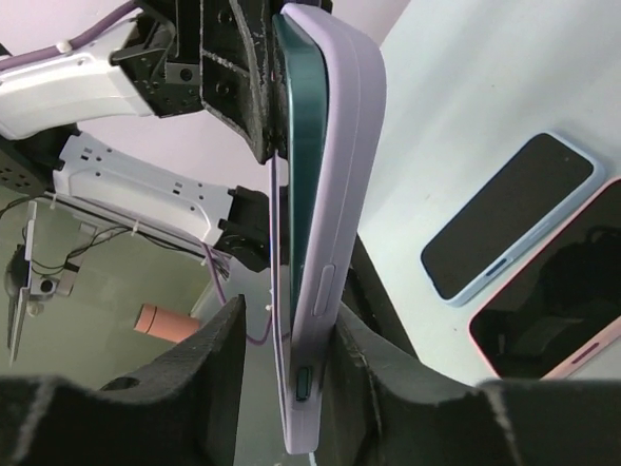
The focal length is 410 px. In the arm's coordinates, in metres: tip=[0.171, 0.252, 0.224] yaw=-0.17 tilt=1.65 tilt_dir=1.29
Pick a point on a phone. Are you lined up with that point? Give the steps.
Phone: at (549, 178)
Going straight down, the gripper lands at: (592, 435)
Offset right in the picture ≈ 0.067 m, after correcting for the viewing angle (in raw pixels, the point is left of the landing spot)
Offset up in the picture ≈ 0.162 m
Picture right, in the arm's axes = (cos(yaw), sin(yaw)) = (cos(-0.17), sin(-0.17)) = (0.986, -0.169)
Picture up, in the arm's axes = (-sin(yaw), cos(yaw)) = (0.169, 0.986)
Move = offset right × picture right + offset up × picture up = 0.067 × (0.986, -0.169) + 0.162 × (0.169, 0.986) = (0.093, 0.148) m
Target = tip + move = (0.171, 0.252) + (0.093, 0.148) = (0.264, 0.400) m
Length of the move = √(0.093² + 0.148²) = 0.175 m
Lined up (within 0.02 m)? 0.175 ≥ 0.02, so no
